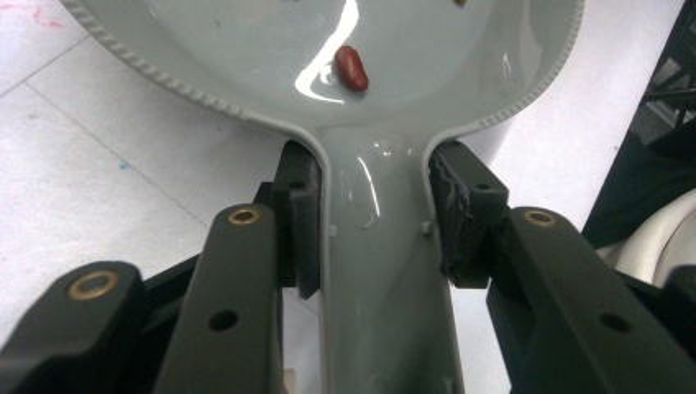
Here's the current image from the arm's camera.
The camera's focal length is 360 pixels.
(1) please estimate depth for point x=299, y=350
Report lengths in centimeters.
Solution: Approx. 11.6 cm.
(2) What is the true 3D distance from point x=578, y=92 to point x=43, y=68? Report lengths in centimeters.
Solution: Approx. 22.7 cm.
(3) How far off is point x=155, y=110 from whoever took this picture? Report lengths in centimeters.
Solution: Approx. 12.6 cm.
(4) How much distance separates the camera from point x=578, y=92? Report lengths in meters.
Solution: Approx. 0.179 m.
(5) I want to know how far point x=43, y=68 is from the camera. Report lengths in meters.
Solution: Approx. 0.120 m.
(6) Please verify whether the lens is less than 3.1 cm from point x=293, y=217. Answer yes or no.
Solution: No.
